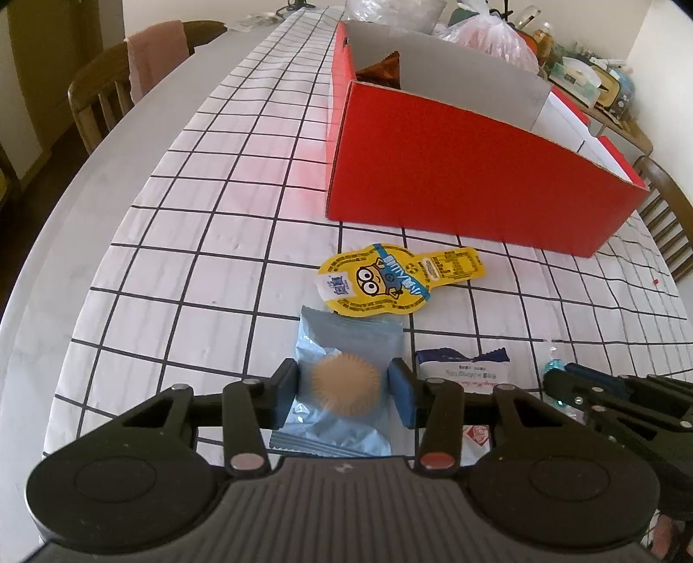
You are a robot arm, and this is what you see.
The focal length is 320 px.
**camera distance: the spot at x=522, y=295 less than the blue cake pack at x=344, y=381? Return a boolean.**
false

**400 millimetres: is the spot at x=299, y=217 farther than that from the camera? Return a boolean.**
false

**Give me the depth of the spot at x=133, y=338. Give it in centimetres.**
About 15.8 centimetres from the camera.

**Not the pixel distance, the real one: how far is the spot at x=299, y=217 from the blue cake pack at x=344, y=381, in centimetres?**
Just about 12.9 centimetres.

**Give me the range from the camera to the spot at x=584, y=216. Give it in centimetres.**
It's 20.9 centimetres away.

